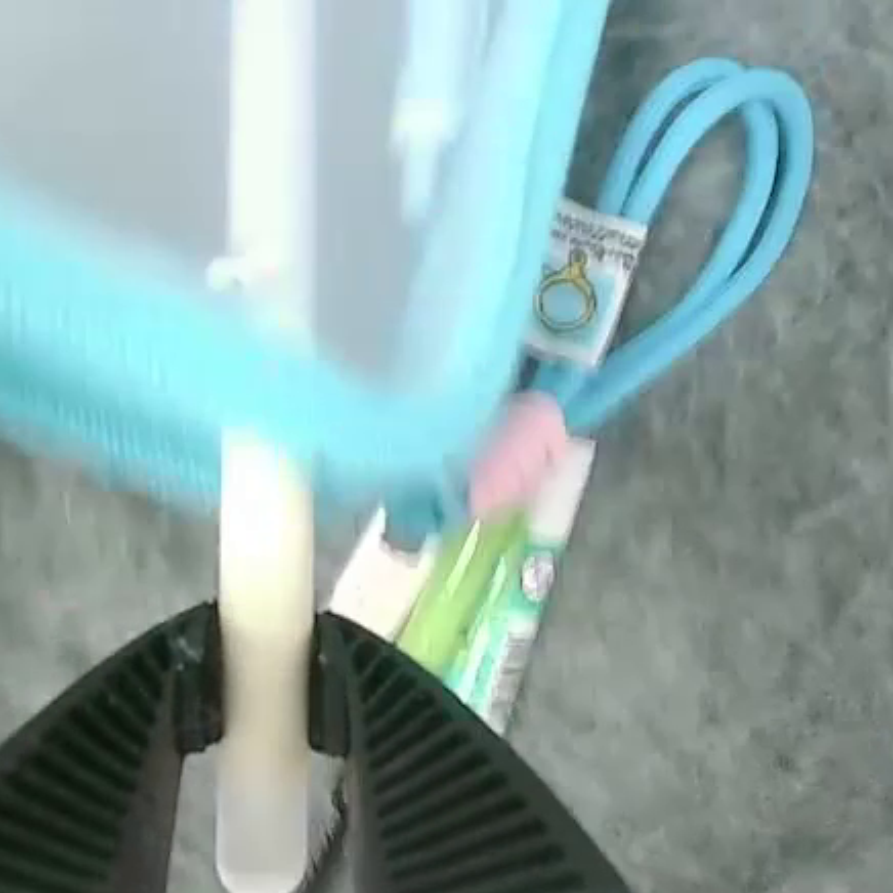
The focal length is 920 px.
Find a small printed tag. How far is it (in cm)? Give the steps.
Position in the image: (594, 246)
Opposite edges: (558, 357), (603, 215)
Span in the image = sqrt((603 - 558)^2 + (357 - 215)^2) = 149 px
Actual span: about 3.1 cm
Distance = focal length * actual span / span in the image = 920 * 3.1 / 149 = 19.1 cm
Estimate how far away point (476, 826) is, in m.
0.092
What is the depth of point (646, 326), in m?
0.203
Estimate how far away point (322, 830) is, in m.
0.223
